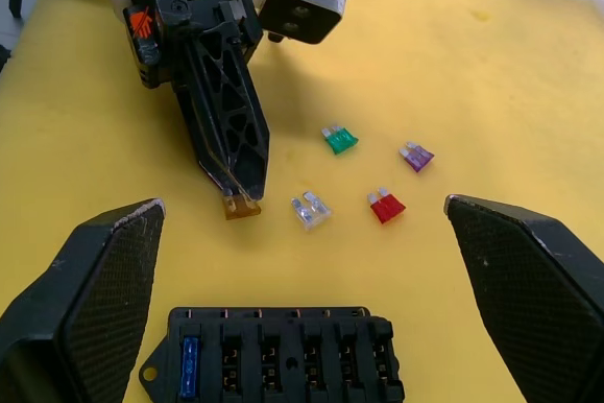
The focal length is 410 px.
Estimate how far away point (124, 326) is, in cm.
7.7
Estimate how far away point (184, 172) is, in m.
0.22
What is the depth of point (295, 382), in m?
0.15
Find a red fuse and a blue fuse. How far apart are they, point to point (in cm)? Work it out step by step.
Red fuse: pixel (387, 208), depth ~ 23.4 cm
Blue fuse: pixel (190, 346), depth ~ 15.0 cm
Offset in the image plane ~ 10.6 cm
Depth offset = 23.4 - 15.0 = 8.4 cm
Distance = sqrt(offset in the image plane**2 + depth offset**2) = sqrt(10.6**2 + 8.4**2) = 13.5 cm
